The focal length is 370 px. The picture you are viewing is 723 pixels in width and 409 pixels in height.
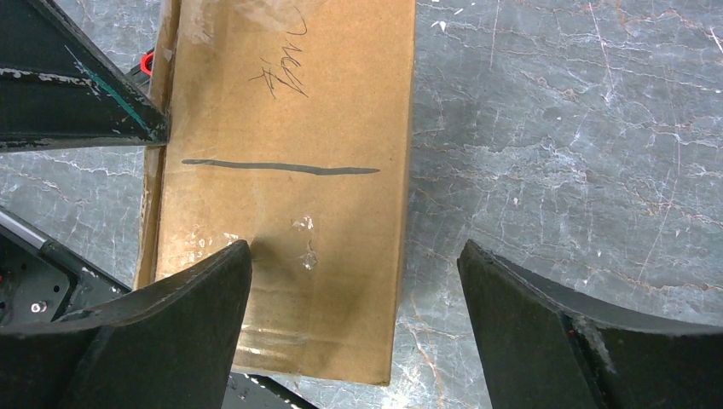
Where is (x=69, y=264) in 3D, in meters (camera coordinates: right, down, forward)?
(-0.271, 0.055, 0.340)

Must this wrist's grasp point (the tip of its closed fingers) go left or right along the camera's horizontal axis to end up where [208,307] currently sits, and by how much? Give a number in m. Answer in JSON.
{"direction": "left", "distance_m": 0.042}

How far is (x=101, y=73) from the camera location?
137mm

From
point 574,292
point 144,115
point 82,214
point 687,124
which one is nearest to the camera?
point 574,292

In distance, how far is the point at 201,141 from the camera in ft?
0.532

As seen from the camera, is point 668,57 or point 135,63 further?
point 135,63

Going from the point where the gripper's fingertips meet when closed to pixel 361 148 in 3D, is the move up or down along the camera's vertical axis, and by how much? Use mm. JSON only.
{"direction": "up", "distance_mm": 40}

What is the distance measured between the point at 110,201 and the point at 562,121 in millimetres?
401

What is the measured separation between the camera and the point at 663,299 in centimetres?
27.3

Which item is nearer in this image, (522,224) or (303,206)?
(303,206)

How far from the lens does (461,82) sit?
0.304m

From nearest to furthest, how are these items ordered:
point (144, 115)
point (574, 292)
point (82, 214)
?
1. point (574, 292)
2. point (144, 115)
3. point (82, 214)

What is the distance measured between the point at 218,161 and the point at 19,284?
32.1 cm

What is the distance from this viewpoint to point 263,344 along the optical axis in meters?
0.149

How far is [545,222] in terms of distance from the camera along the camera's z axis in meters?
0.288

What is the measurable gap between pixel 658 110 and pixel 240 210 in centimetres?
31.8

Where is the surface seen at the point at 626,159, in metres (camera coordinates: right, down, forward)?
(0.207, -0.036, 0.283)

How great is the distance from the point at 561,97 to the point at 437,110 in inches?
3.84

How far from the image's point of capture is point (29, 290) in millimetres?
335

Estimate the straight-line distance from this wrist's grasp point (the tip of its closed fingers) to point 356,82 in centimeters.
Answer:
6.7

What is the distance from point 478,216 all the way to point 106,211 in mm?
334

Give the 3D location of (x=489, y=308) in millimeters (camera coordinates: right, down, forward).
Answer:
(41, 32, 115)

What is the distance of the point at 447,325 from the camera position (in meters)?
0.292

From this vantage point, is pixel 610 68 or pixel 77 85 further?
pixel 610 68

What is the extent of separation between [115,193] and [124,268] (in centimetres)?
7.0

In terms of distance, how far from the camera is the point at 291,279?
0.490ft

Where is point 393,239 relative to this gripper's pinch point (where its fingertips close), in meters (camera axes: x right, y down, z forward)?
(0.015, -0.004, -0.005)
